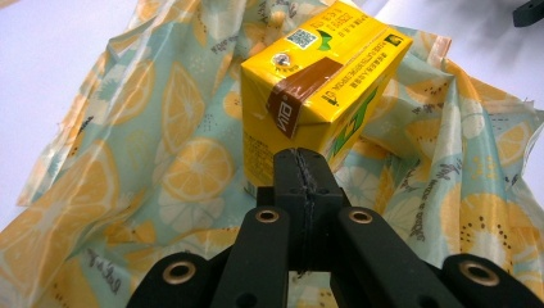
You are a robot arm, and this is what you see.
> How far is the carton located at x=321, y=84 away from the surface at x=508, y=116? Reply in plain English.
roughly 133 mm
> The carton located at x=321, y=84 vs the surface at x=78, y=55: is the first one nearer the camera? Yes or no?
Yes.
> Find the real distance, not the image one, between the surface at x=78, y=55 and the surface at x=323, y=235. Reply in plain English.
Approximately 273 mm.
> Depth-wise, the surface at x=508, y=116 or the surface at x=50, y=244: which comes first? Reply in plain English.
That would be the surface at x=50, y=244.
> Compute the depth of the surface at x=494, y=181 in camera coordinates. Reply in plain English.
Approximately 116 mm.
